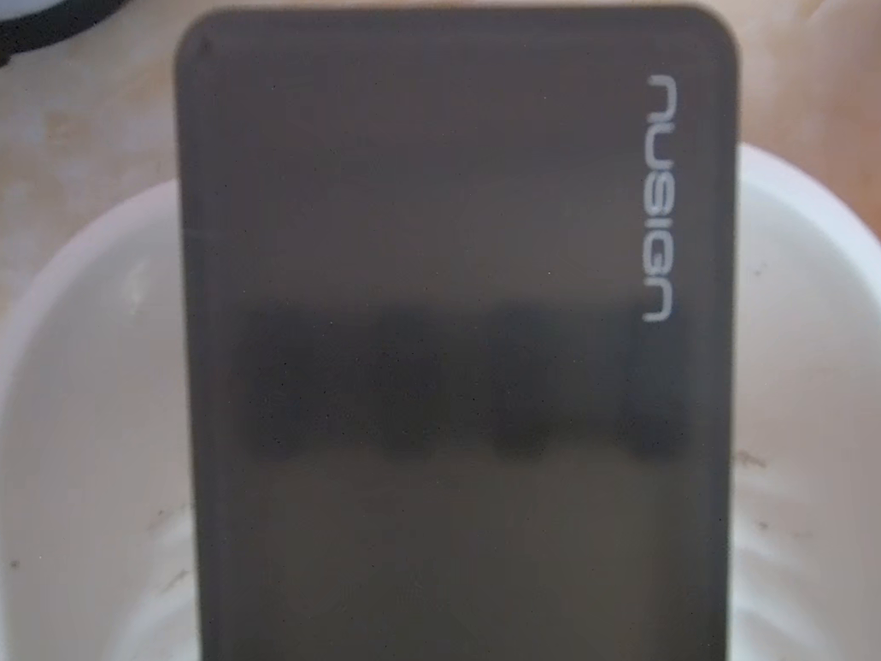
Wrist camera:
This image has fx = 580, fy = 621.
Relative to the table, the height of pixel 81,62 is 0.0 inches.
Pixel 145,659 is 1.3 inches above the table.
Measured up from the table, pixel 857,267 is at 2.7 inches.
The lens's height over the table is 6.3 inches.
